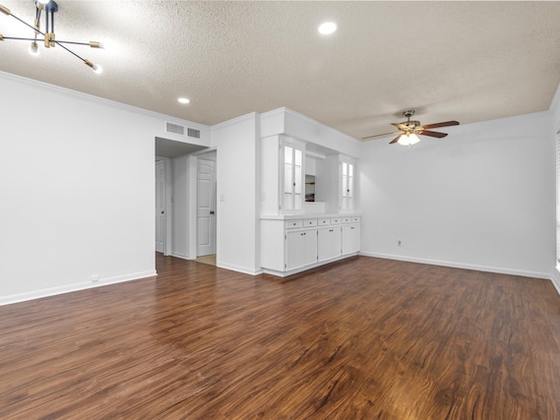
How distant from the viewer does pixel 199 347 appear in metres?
2.21

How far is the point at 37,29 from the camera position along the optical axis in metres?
2.01

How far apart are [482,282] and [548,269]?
4.22 feet

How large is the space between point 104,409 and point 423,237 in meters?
5.85

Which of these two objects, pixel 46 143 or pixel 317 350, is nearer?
pixel 317 350

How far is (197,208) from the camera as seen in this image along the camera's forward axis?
622cm

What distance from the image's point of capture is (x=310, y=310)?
10.1 feet

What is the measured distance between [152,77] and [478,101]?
14.9 ft

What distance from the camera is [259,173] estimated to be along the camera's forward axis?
474cm

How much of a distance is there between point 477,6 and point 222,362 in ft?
10.8

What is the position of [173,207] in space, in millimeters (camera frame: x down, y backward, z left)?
(-67, -6421, 2523)

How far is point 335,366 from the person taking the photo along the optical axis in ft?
6.54

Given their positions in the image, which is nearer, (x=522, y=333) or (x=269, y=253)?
(x=522, y=333)

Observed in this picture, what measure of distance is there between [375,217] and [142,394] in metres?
5.80

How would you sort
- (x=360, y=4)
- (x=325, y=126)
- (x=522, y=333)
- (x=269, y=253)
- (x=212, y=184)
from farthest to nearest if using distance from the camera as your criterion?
1. (x=212, y=184)
2. (x=325, y=126)
3. (x=269, y=253)
4. (x=522, y=333)
5. (x=360, y=4)

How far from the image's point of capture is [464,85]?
3.59 metres

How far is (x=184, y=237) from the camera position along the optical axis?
20.1 feet

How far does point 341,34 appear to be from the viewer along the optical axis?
98.1 inches

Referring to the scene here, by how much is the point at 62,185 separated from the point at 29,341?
2.10m

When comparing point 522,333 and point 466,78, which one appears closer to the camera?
point 522,333

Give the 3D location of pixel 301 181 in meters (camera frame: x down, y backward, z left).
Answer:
(-0.52, -5.10, -0.39)

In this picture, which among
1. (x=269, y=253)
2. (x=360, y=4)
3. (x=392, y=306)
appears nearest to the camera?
(x=360, y=4)

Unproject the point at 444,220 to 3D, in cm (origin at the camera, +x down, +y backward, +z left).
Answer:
(22, -557, -323)
